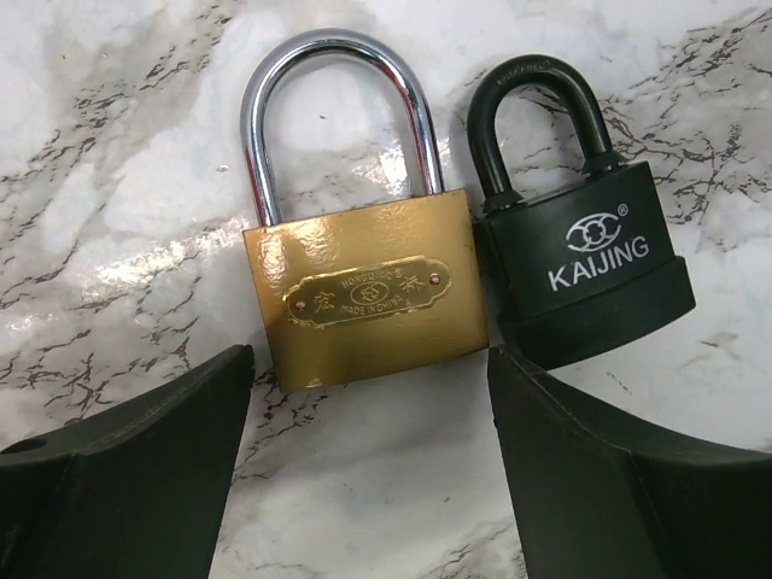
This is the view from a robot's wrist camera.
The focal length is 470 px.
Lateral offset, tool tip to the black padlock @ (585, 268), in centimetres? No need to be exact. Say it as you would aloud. Six centimetres right
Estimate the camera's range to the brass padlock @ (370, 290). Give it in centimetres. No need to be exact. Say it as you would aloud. Fourteen centimetres
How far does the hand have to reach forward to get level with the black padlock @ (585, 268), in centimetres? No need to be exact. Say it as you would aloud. One centimetre
